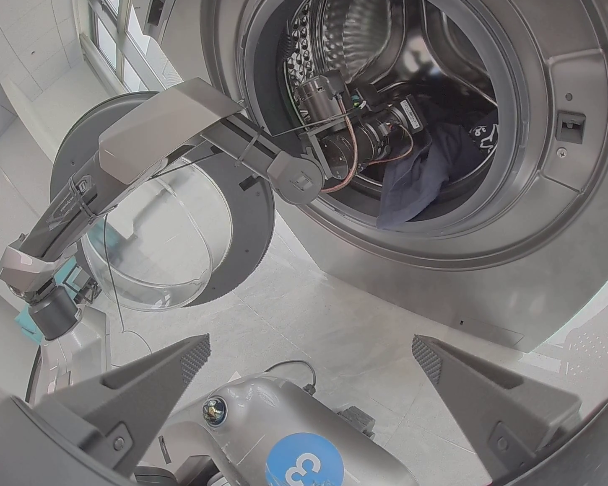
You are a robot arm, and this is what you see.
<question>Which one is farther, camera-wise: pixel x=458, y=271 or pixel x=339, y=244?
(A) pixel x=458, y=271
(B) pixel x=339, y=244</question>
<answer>B</answer>
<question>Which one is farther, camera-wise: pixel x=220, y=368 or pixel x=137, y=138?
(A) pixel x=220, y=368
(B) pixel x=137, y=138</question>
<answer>A</answer>
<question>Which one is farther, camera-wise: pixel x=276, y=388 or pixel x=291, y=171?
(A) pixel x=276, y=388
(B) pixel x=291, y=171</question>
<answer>A</answer>
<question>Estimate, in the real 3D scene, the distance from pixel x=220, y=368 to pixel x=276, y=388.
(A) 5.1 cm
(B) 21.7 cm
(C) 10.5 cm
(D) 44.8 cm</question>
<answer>D</answer>
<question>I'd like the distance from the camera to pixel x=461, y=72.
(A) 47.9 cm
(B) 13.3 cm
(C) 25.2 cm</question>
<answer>C</answer>
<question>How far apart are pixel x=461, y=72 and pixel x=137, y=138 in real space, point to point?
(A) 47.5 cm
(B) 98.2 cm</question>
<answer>A</answer>
